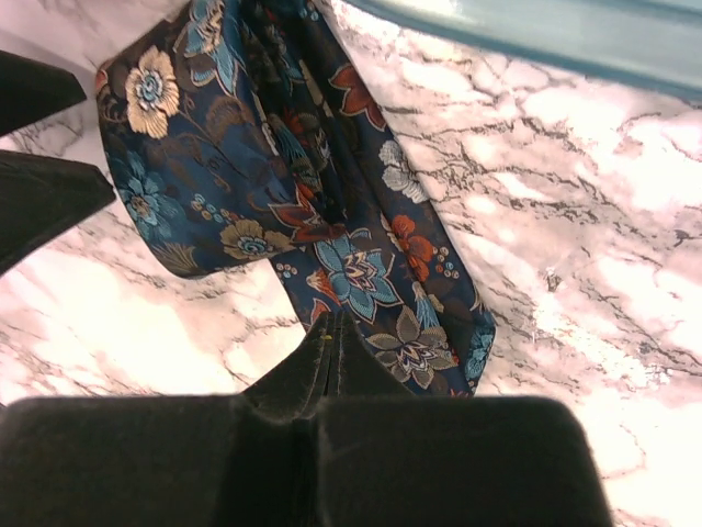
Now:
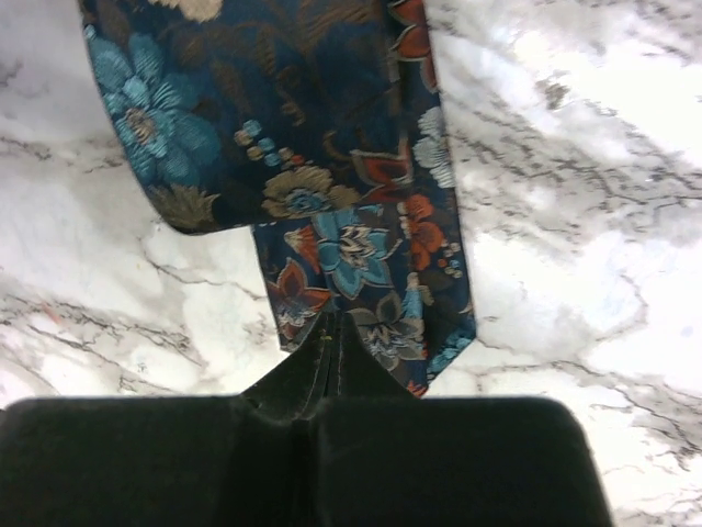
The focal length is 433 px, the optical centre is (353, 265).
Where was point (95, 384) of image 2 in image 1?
hidden
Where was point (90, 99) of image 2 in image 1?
hidden
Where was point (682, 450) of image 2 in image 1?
out of view
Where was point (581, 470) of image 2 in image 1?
on the gripper
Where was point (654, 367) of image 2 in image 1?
[659, 510]
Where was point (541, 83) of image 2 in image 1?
[542, 272]
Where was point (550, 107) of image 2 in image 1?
[550, 289]
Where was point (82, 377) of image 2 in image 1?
hidden
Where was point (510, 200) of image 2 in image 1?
[519, 355]
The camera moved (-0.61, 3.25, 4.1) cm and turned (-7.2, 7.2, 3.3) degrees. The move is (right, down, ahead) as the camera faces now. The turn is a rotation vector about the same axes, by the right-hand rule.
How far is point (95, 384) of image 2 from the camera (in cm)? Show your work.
Same point in image 1: hidden, so can't triangulate
Estimated depth ≈ 22.2 cm
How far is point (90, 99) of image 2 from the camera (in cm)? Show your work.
Same point in image 1: hidden, so can't triangulate
Estimated depth ≈ 15.3 cm
